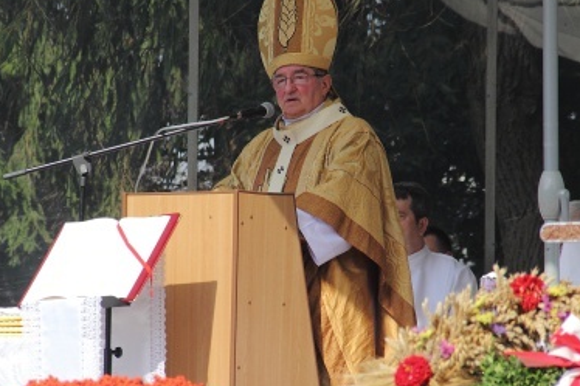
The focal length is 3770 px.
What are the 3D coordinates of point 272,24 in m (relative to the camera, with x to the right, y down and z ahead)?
(-0.08, -0.76, 17.00)

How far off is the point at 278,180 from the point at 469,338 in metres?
6.16

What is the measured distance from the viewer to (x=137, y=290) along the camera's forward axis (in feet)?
46.8

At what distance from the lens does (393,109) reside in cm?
2157

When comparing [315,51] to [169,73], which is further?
[169,73]

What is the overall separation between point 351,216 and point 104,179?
6056 millimetres

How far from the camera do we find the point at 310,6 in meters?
16.8

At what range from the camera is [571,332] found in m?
10.2

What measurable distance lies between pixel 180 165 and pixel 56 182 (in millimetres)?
718

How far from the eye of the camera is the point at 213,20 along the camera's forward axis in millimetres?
21639

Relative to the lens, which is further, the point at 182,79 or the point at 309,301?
the point at 182,79

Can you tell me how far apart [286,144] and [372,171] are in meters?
1.03

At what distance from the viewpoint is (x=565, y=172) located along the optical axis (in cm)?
2131

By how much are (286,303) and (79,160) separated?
3.72 ft

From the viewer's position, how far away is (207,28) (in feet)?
70.9

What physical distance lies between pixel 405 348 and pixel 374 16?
10.9 metres

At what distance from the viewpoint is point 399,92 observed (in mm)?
21560

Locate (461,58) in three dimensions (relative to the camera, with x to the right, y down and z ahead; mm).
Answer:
(978, -770, 21548)

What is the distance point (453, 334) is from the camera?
10717 millimetres

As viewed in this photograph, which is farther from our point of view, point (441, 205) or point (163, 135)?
point (441, 205)

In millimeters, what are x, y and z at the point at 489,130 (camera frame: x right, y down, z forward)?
(1134, -353, 21481)
